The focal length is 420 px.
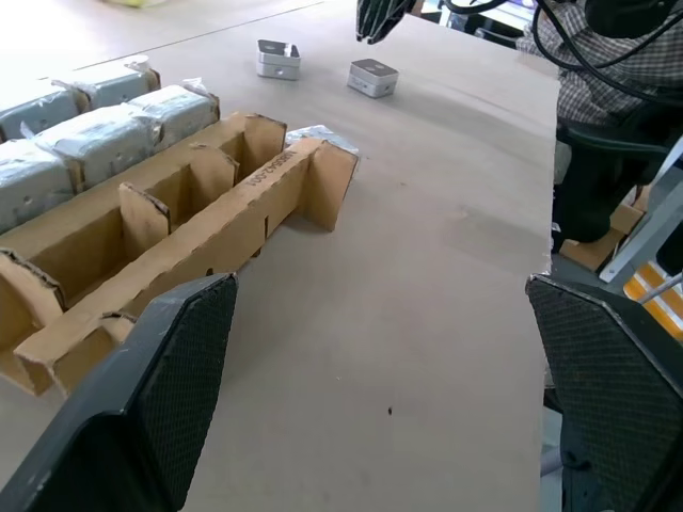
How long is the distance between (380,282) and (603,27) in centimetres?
28.6

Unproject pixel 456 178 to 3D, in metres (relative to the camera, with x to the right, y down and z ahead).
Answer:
(0.087, -0.063, 0.327)

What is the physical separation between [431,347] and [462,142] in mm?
242

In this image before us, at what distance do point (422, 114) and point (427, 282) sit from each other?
0.24 metres

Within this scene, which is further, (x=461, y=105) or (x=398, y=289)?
(x=461, y=105)

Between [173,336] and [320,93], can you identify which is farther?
[320,93]

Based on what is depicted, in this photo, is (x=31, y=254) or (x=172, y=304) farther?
(x=31, y=254)

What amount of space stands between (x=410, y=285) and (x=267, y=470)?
0.12 metres

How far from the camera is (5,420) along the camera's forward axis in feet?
0.45

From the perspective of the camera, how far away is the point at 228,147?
0.761 feet

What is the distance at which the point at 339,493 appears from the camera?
143 millimetres

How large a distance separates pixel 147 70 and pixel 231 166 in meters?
0.11

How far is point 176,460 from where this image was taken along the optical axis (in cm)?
6.7

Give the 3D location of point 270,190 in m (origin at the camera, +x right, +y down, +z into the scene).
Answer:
(-0.035, -0.033, 0.203)

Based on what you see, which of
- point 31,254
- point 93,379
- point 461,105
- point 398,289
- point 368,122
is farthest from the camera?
point 461,105

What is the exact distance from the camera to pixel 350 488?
0.476 feet

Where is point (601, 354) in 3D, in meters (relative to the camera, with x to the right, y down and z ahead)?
(0.045, 0.017, 0.073)

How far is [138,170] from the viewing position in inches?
7.76

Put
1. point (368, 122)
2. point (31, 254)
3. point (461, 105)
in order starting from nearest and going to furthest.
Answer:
point (31, 254), point (368, 122), point (461, 105)

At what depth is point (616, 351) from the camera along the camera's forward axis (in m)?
0.07

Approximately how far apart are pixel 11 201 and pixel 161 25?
39.4 cm

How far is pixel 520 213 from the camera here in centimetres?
30.8

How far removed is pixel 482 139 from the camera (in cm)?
39.4
